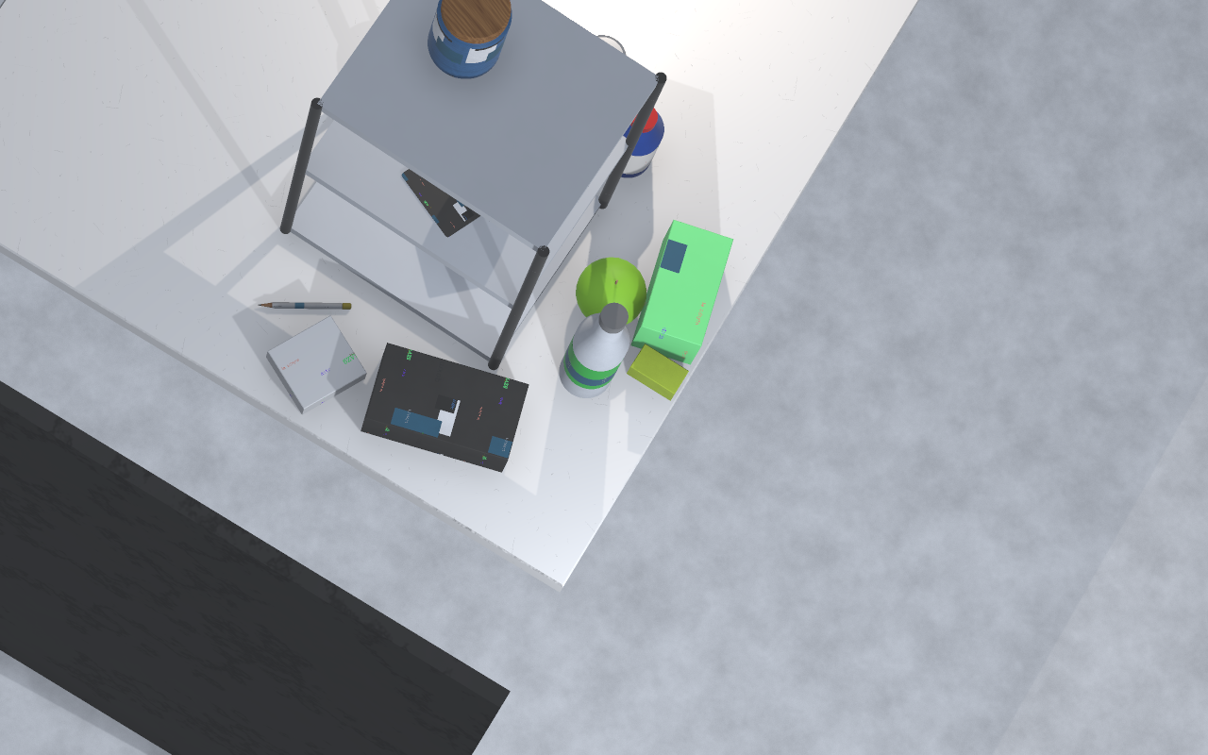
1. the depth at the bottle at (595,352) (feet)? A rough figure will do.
17 feet
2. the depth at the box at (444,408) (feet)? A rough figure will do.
17 feet
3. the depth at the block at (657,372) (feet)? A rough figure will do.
17 feet
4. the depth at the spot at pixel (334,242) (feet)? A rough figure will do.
17 feet
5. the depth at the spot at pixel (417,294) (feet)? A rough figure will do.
17 feet
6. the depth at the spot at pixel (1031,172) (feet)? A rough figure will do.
20 feet
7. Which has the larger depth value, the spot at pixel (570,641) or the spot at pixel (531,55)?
the spot at pixel (570,641)
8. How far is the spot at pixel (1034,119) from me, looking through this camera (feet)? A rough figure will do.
20 feet
